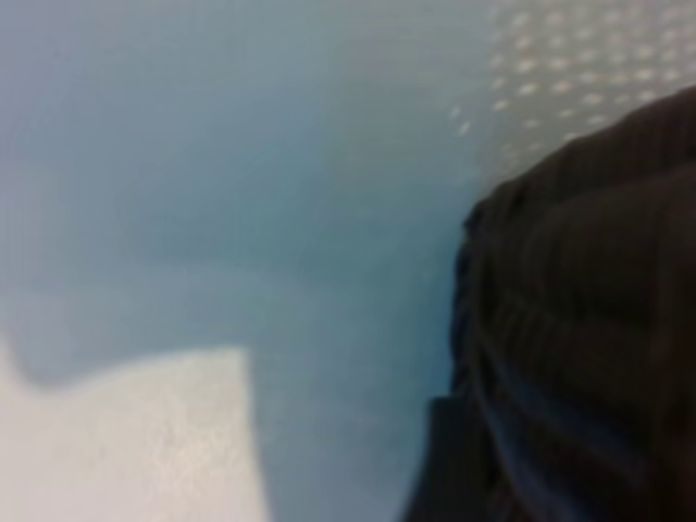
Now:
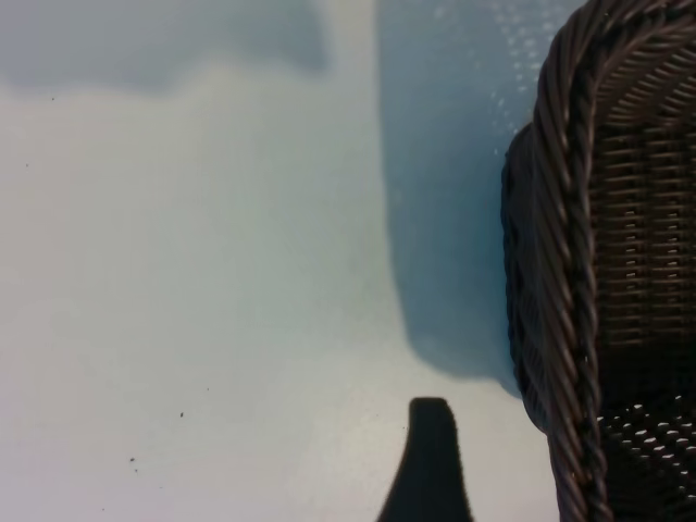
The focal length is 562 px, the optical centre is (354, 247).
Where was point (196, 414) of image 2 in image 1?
out of view
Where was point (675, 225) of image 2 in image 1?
out of view
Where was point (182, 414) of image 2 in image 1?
out of view
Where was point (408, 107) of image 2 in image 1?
[385, 62]
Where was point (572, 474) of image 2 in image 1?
out of view
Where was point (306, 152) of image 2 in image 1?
[180, 125]
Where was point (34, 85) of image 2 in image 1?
out of view
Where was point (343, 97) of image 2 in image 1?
[267, 20]
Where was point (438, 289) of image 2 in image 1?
[399, 387]
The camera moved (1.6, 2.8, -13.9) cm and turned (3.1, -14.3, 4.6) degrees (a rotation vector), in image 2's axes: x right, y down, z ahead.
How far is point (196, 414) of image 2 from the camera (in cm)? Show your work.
In image 1: out of view, so can't triangulate
Depth by eye ≈ 27.9 cm
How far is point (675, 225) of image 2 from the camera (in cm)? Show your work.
In image 1: out of view, so can't triangulate
Depth by eye ≈ 32.8 cm
